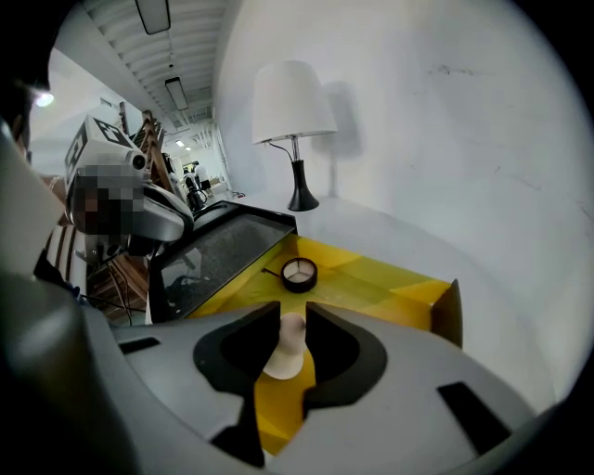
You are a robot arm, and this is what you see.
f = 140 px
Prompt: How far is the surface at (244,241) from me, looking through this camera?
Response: 19.7 centimeters

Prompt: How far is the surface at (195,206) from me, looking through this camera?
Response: 310.5 centimeters

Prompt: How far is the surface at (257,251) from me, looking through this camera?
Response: 17.3 centimeters

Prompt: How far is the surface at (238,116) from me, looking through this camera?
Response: 103.2 centimeters

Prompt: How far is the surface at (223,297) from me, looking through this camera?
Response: 16.9 centimeters

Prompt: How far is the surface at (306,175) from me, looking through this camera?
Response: 55.2 centimeters

